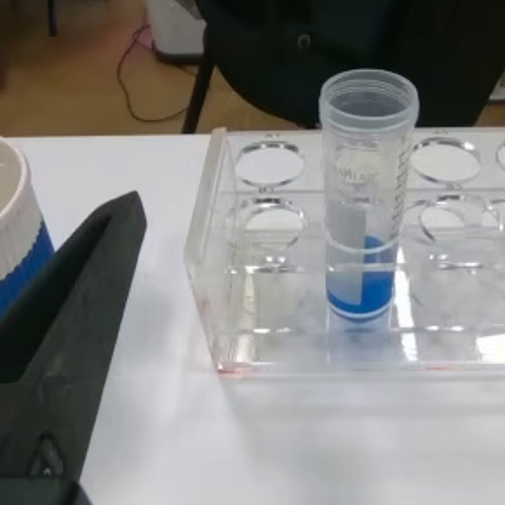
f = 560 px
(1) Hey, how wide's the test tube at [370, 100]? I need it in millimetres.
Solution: 26
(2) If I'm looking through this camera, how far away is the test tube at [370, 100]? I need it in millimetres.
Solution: 174
